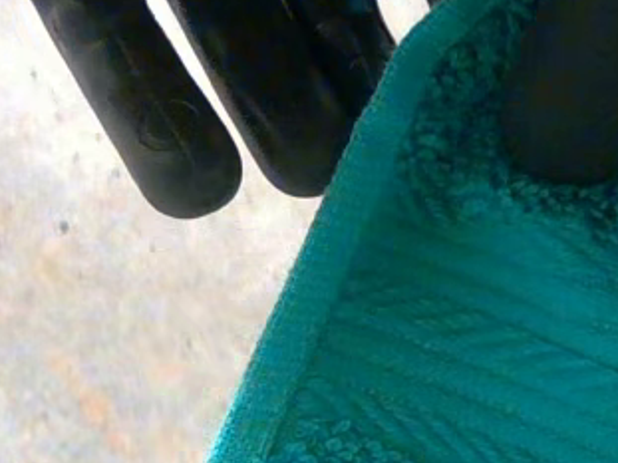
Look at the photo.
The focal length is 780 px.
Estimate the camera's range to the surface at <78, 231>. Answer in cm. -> 73.1 cm
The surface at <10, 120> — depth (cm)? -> 75.8 cm
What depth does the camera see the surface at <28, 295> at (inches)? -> 28.5 in
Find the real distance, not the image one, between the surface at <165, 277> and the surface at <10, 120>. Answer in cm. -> 21.4 cm
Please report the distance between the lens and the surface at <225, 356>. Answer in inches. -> 27.4 in
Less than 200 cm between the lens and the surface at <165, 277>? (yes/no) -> Yes
